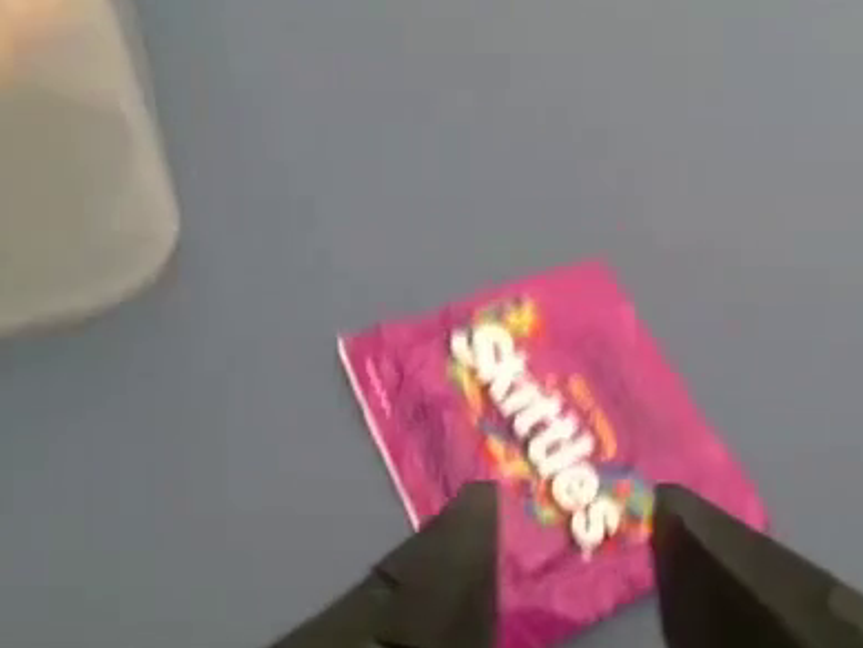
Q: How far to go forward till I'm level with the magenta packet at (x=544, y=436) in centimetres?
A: 5.6
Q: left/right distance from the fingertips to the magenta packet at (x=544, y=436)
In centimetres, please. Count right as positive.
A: -0.4
